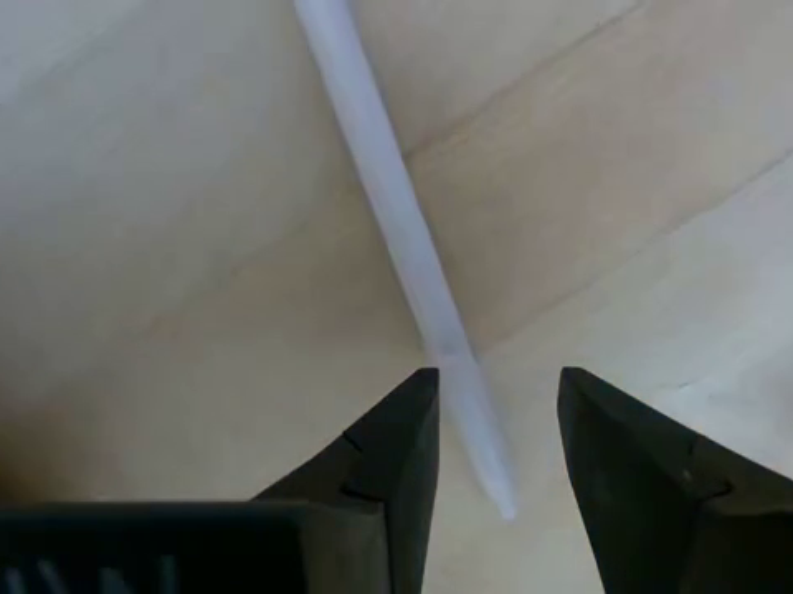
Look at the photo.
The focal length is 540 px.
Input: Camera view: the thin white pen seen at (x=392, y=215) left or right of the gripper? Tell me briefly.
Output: That's left.
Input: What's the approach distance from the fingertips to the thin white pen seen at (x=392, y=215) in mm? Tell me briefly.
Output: Looks like 16 millimetres.
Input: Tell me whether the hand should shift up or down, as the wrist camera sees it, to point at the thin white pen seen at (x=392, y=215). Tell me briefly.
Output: Head up to aim at the thin white pen seen at (x=392, y=215).
